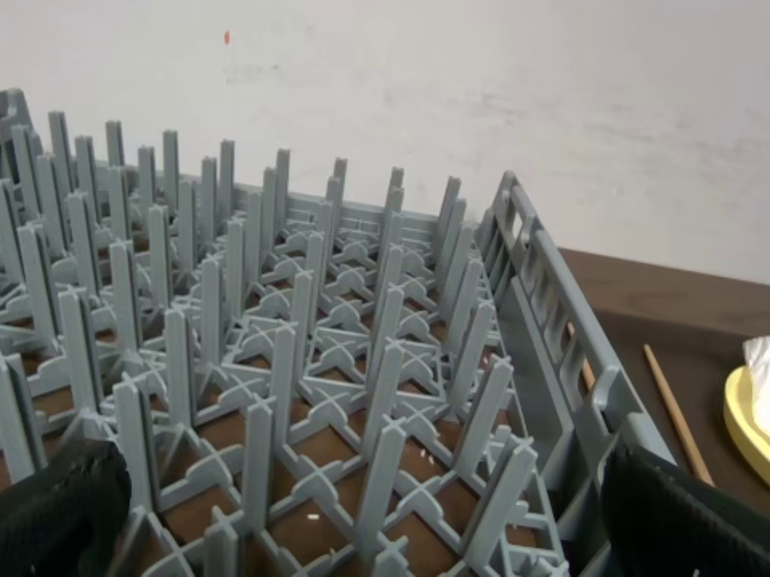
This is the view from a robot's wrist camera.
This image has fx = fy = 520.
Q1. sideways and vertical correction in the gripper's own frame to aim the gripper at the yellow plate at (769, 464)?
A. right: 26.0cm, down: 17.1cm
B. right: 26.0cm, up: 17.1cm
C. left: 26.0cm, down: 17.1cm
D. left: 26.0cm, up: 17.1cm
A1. A

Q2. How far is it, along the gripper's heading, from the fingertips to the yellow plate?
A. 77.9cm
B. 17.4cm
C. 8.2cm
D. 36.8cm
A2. B

